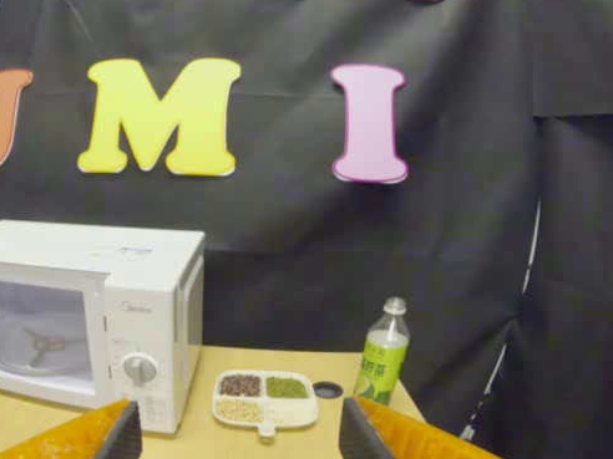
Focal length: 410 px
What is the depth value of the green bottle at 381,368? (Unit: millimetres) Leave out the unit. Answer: 539
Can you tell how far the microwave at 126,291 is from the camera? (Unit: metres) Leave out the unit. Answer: 0.401
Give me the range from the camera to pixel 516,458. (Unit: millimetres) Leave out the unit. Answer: 748
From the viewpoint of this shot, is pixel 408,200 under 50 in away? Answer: yes
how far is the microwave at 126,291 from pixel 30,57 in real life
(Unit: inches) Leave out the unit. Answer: 30.8
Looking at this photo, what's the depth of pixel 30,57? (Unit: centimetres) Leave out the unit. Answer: 70.9
